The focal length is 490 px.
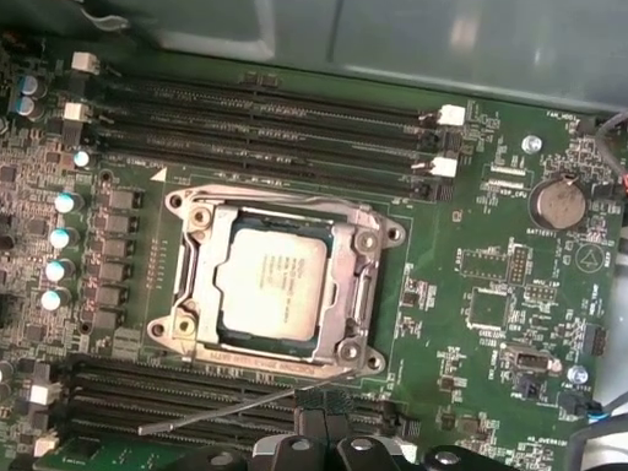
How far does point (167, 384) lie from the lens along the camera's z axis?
210mm

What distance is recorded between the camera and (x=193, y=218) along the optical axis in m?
0.202

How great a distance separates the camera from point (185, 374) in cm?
21.0

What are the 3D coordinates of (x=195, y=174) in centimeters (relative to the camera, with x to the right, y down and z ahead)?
(-5.2, -2.6, 20.9)

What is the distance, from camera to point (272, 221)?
208 millimetres

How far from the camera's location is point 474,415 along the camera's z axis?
0.217 metres

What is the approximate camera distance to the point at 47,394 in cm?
19.2

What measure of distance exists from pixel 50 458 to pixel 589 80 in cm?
26.1

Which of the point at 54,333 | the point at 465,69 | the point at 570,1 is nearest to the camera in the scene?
the point at 570,1

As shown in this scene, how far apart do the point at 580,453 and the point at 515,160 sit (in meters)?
0.126

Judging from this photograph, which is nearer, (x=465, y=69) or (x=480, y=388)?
(x=465, y=69)

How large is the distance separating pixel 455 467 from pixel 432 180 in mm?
121

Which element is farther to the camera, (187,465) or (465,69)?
(465,69)

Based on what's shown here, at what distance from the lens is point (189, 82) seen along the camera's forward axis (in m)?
0.204

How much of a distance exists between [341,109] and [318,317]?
8.9 cm

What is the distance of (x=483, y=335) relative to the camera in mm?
216

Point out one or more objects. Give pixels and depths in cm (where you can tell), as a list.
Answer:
- motherboard socket (279, 279): 20.4 cm
- thin wire lever (234, 409)

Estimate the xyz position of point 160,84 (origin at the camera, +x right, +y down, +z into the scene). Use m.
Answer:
(-0.066, -0.065, 0.203)
